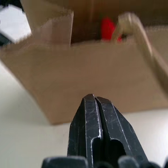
camera-to-spot at pixel <148, 118> distance: 19 cm
camera-to-spot at pixel <47, 94> distance: 12 cm
camera-to-spot at pixel <97, 59> distance: 10 cm
